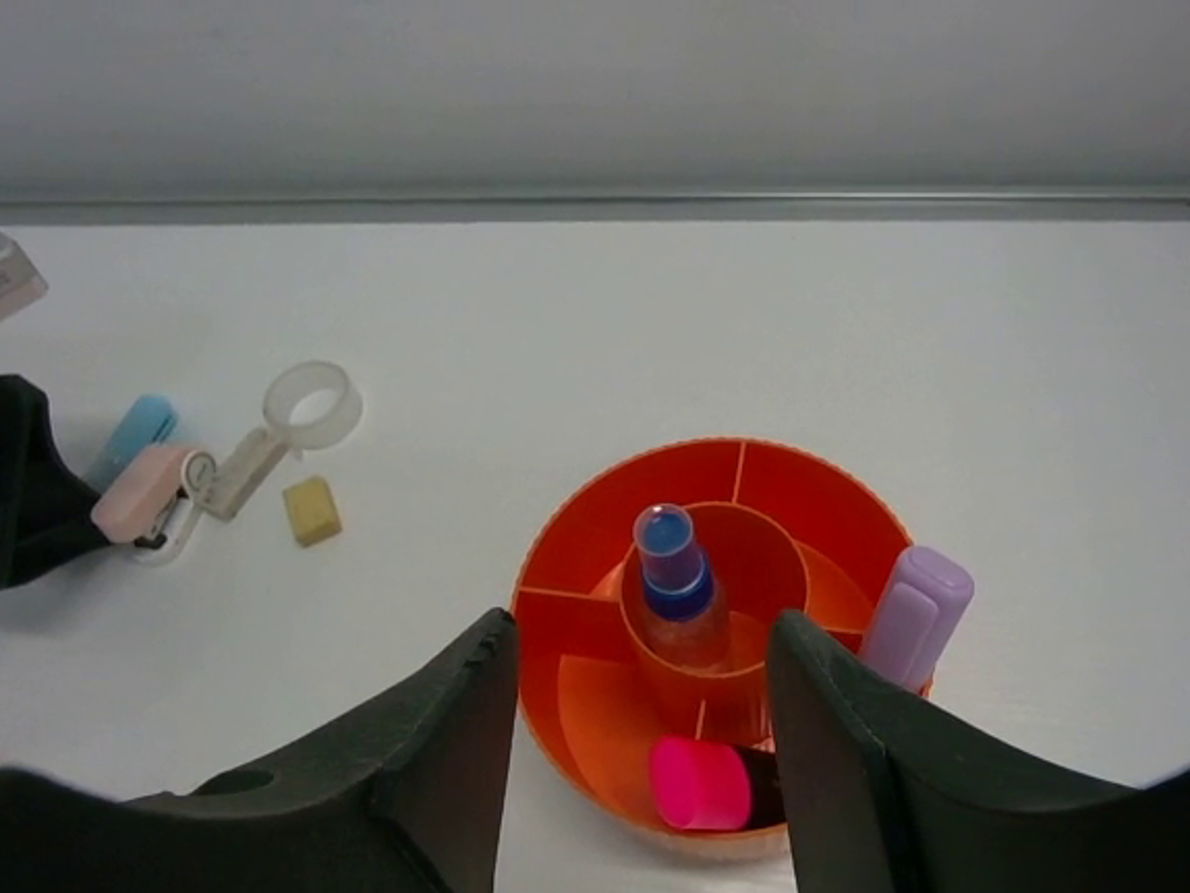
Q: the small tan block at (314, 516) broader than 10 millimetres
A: Yes.
